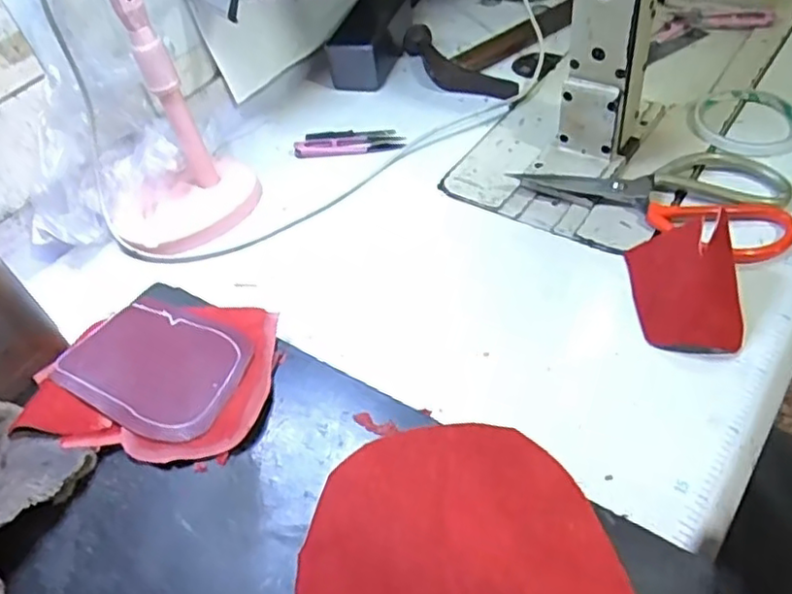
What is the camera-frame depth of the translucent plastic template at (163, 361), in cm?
41.3
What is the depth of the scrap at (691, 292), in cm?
42.3
